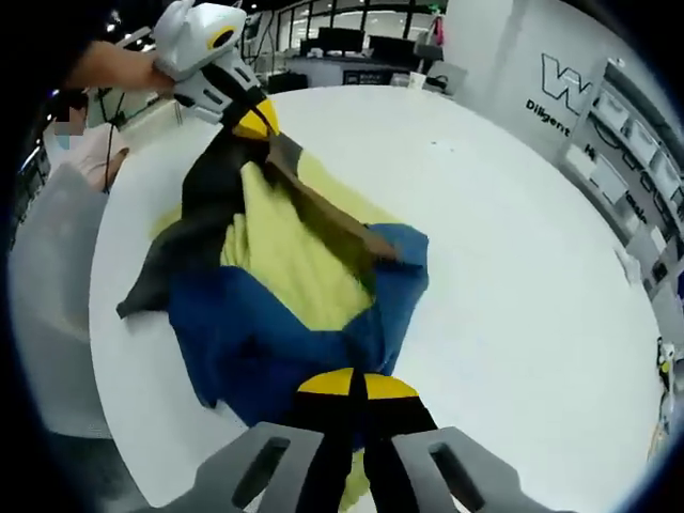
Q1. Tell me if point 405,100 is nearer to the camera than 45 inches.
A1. Yes.

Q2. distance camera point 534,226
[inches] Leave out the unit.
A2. 10

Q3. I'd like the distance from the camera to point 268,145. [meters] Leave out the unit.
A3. 0.20

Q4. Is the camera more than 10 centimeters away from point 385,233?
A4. Yes.

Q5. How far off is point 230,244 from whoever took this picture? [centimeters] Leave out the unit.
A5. 17

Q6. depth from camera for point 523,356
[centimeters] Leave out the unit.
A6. 15

